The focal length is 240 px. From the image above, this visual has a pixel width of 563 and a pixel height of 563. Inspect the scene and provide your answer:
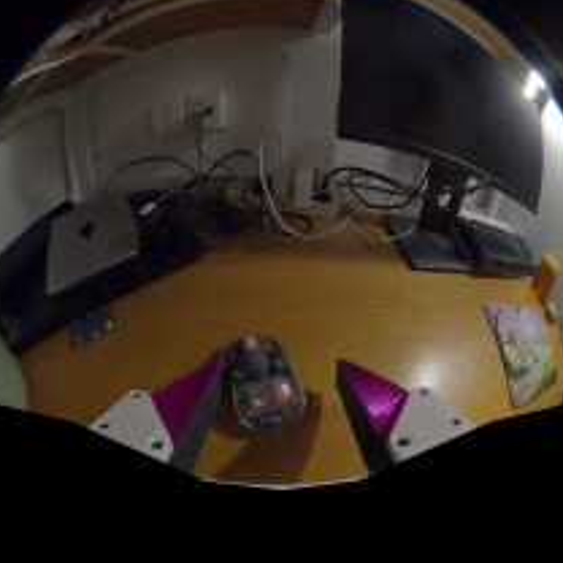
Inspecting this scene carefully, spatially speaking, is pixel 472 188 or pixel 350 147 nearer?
pixel 472 188

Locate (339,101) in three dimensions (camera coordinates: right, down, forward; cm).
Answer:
(7.2, -22.1, 22.2)

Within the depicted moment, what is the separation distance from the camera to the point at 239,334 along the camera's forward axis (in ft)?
0.81

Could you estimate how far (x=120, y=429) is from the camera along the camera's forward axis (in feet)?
0.21

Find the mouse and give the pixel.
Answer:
(263, 388)

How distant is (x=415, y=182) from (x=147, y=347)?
670 mm

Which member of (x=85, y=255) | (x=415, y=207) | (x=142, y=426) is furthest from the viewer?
(x=415, y=207)

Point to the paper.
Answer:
[529, 350]

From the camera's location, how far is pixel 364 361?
0.748ft

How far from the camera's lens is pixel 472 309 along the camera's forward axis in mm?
285

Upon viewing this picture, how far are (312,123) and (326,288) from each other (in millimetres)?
372

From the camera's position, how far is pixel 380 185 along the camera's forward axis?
0.52 m

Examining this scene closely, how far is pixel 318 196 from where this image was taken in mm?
454

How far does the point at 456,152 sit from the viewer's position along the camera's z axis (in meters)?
0.24

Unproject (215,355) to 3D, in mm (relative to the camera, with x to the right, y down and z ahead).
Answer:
(-67, 75, 225)

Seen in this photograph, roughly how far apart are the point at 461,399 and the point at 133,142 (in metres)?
0.80

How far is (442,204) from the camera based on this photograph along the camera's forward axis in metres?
0.41

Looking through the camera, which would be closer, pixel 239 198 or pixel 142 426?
pixel 142 426

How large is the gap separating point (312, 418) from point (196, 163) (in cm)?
56.1
